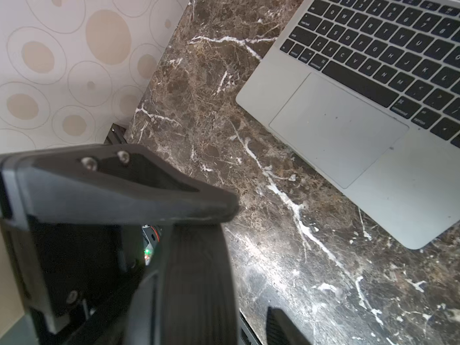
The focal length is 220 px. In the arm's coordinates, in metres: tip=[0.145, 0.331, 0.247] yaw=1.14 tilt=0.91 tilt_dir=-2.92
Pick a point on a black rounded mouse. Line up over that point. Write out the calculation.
Black rounded mouse: pixel (194, 290)
Going straight down, the gripper lands at: (317, 274)
Offset right in the picture ≈ 0.018 m (measured in the arm's xy plane; from this camera angle, the point appears left of the landing spot)
Offset up in the picture ≈ 0.018 m (measured in the arm's xy plane; from this camera angle, the point appears below the landing spot)
Picture right, in the arm's axes = (cos(yaw), sin(yaw)) = (cos(1.14), sin(1.14)) = (0.418, 0.909)
Picture up, in the arm's axes = (-sin(yaw), cos(yaw)) = (-0.909, 0.418)
Move = offset right · picture right + offset up · picture up = 0.018 · (0.418, 0.909) + 0.018 · (-0.909, 0.418) = (-0.009, 0.024) m
Goal = tip + move = (0.145, 0.331) + (-0.009, 0.024) = (0.136, 0.355) m
Length of the move = √((-0.009)² + 0.024²) = 0.026 m
Lined up before the move (within 0.02 m)? 0.026 ≥ 0.02, so no
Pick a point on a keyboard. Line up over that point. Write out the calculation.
Keyboard: pixel (398, 50)
Going straight down, the gripper lands at: (317, 274)
Offset right in the picture ≈ 0.107 m
Offset up in the picture ≈ 0.231 m
Picture right, in the arm's axes = (cos(yaw), sin(yaw)) = (cos(1.14), sin(1.14)) = (0.418, 0.909)
Picture up, in the arm's axes = (-sin(yaw), cos(yaw)) = (-0.909, 0.418)
Move = offset right · picture right + offset up · picture up = 0.107 · (0.418, 0.909) + 0.231 · (-0.909, 0.418) = (-0.165, 0.194) m
Goal = tip + move = (0.145, 0.331) + (-0.165, 0.194) = (-0.020, 0.525) m
Length of the move = √((-0.165)² + 0.194²) = 0.255 m
Lined up before the move (within 0.02 m)? 0.255 ≥ 0.02, so no
